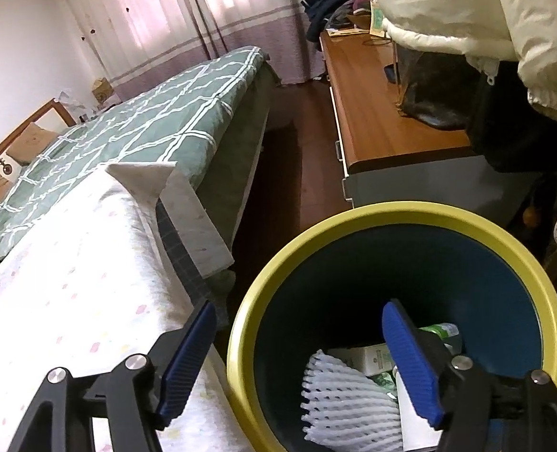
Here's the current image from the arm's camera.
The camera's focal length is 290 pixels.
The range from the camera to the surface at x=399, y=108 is 567 millimetres.
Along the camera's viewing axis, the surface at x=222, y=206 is 973 millimetres out.
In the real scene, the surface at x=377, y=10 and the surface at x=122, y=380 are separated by 1624 millimetres, point to point.
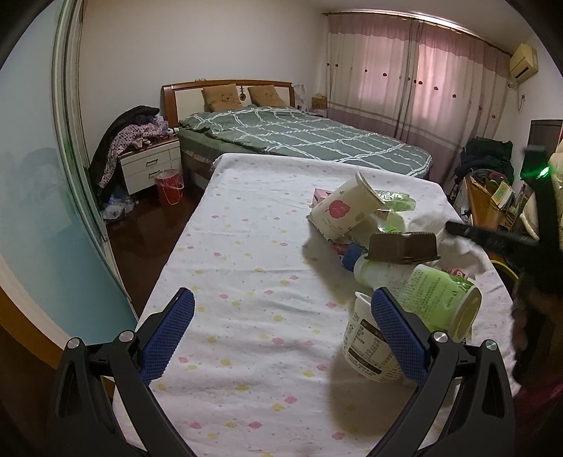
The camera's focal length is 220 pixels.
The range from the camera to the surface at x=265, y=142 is 1336 millimetres.
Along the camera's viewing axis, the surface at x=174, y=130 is 1801 millimetres out.
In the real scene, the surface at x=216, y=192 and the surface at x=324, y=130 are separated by 1848 millimetres, point to point.
